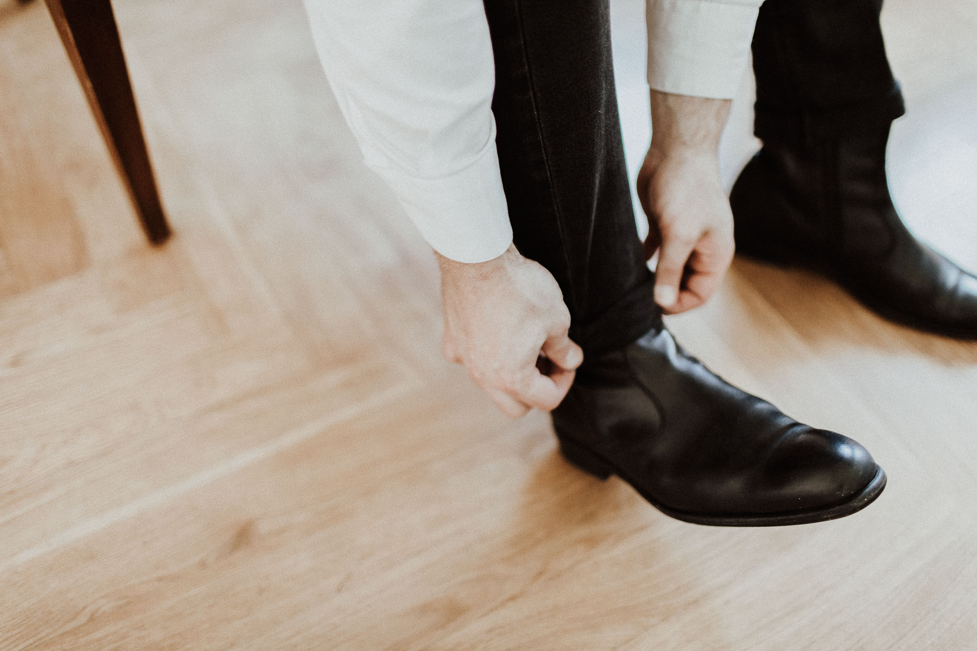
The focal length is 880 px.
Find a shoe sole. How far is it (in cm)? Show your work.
Position in the image: (698, 519)
Edges: (561, 451), (871, 501)
Size in pixels = sqrt((871 - 561)**2 + (501 - 451)**2) = 314 px
Actual size ~ 25.8 cm
Depth = focal length * actual size / size in pixels = 880 * 25.8 / 314 = 72.3 cm
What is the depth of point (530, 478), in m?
0.838
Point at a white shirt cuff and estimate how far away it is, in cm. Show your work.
Position in the image: (458, 208)
Edges: (374, 169), (511, 232)
Size in pixels = sqrt((511 - 374)**2 + (232 - 169)**2) = 151 px
Actual size ~ 10.4 cm
Depth = focal length * actual size / size in pixels = 880 * 10.4 / 151 = 60.6 cm
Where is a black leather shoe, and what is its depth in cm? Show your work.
Position in the image: (705, 444)
Edges: (567, 394), (872, 499)
Size in pixels = sqrt((872 - 567)**2 + (499 - 394)**2) = 323 px
Actual size ~ 27.2 cm
Depth = focal length * actual size / size in pixels = 880 * 27.2 / 323 = 74.1 cm
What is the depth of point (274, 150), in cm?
112.3
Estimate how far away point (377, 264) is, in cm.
100.8
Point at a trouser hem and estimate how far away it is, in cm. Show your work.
Position in the image: (827, 119)
Edges: (753, 131), (903, 108)
Size in pixels = sqrt((903 - 753)**2 + (131 - 108)**2) = 152 px
Actual size ~ 14.6 cm
Depth = focal length * actual size / size in pixels = 880 * 14.6 / 152 = 84.5 cm
